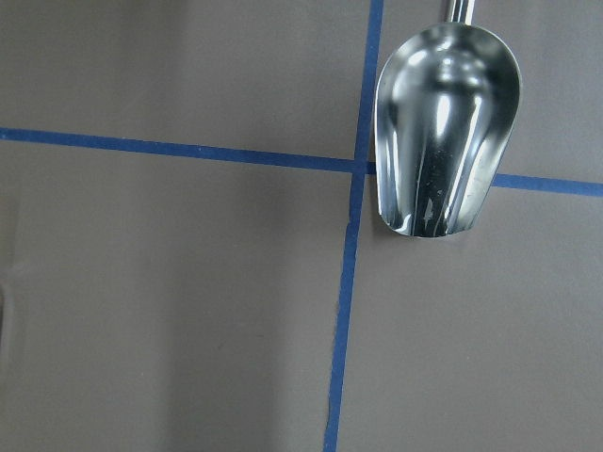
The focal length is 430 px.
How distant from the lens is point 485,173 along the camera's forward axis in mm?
306

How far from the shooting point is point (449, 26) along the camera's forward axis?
29.0cm

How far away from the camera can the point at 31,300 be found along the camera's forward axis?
0.35 metres

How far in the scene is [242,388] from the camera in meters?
0.34

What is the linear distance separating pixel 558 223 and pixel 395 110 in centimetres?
15.4

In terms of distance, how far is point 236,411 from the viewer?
340mm

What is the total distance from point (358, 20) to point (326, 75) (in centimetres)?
5.0

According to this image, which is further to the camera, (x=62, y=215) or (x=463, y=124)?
(x=62, y=215)

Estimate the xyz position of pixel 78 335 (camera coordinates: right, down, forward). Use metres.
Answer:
(-0.177, 0.088, 0.344)

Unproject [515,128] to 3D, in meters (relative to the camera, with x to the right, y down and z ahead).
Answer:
(0.164, -0.074, 0.333)

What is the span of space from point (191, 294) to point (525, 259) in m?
0.26

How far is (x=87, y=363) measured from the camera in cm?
34.4

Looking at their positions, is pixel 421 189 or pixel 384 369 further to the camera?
pixel 384 369

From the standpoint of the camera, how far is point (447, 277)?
0.33 m

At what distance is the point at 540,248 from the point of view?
0.33 meters

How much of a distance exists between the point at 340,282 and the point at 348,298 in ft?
0.04
